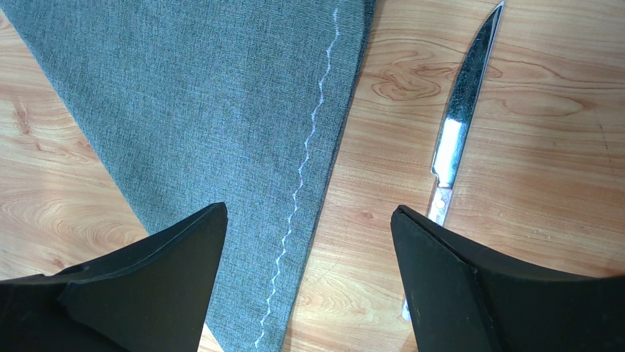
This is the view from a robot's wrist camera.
The thin knife near 454,124 — depth?
216 millimeters
How far away does the surface at 178,134 sit from the point where this was shot?
278 millimeters
Straight-line distance, the surface at 314,281 to the surface at 178,134?
178 millimeters
what is distance between the surface at 218,145 and the thin knife near 454,124
186 millimeters
From the camera, how far is the surface at 314,281?
281 millimeters
How far are the surface at 190,51 and the surface at 566,196 from each other?
296 millimeters
Which is nearer to the camera, would you say: the surface at 566,196 or the surface at 261,285?
The surface at 566,196
How much distance separates the camera from the surface at 218,145?
270 millimeters
